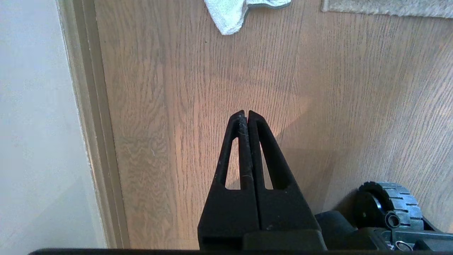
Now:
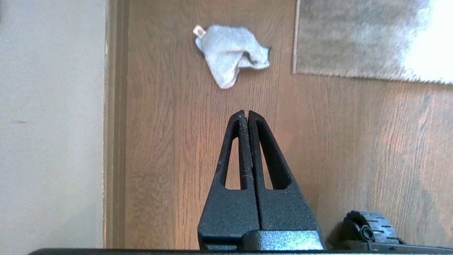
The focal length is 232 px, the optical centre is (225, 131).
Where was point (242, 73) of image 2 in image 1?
[252, 10]
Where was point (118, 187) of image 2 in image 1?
[107, 155]
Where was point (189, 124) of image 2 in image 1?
[184, 81]
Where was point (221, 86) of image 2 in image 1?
[222, 32]
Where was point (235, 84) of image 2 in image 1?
[243, 28]
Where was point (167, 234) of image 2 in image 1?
[168, 198]
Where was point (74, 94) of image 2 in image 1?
[11, 57]
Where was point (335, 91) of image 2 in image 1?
[378, 36]
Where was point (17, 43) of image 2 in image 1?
out of view
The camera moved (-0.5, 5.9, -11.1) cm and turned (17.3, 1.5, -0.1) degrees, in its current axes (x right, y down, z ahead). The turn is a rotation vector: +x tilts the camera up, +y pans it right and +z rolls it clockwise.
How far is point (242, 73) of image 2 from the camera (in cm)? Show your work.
Match in image 1: (252, 10)
Lens distortion: small
With the camera's turn undone = (252, 10) rotated by (-17.3, -1.5, 0.1) degrees = (244, 89)
Parallax in y = 89 - 73 = 16 px
Pixels from centre = 89 - 131 = -42 px
Depth = (focal length * move down - pixels from centre * move ahead) / parallax = (232 * 5.9 - (-42) * (-11.1)) / 16 = (1368.8 - 466.2) / 16 = 902.6 / 16 = 56.4 cm
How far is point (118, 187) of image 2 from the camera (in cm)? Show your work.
Match in image 1: (107, 155)
Lens distortion: small
With the camera's turn undone = (107, 155) rotated by (-17.3, -1.5, 0.1) degrees = (89, 231)
Parallax in y = 231 - 187 = 44 px
Pixels from centre = 231 - 131 = 100 px
Depth = (focal length * move down - pixels from centre * move ahead) / parallax = (232 * 5.9 - 100 * (-11.1)) / 44 = (1368.8 - (-1110)) / 44 = 2478.8 / 44 = 56.3 cm
